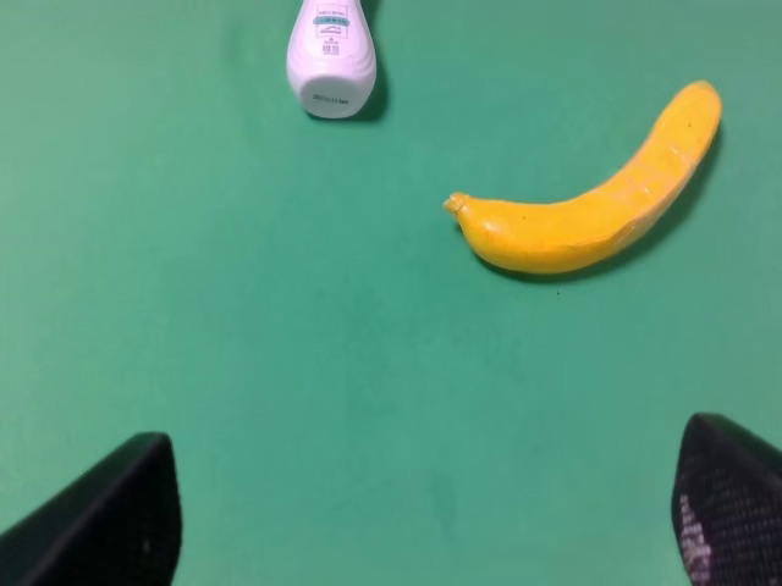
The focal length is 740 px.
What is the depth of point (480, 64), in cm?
45.1
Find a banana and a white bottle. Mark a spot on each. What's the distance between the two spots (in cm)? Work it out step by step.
Banana: at (563, 237), depth ≈ 36.4 cm
White bottle: at (332, 61), depth ≈ 39.2 cm
Gap in the image plane ≈ 14.9 cm
Depth gap = 39.2 − 36.4 = 2.8 cm
Straight-line distance = √(gap in the image plane² + depth gap²) = √(14.9² + 2.8²) = 15.2 cm
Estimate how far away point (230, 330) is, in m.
0.362
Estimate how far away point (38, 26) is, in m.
0.440
